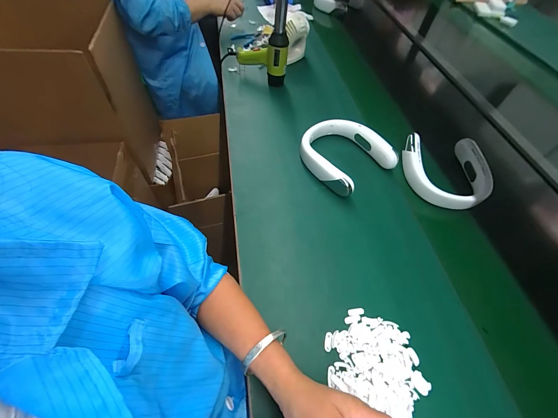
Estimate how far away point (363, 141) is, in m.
0.590
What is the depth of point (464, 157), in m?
0.589
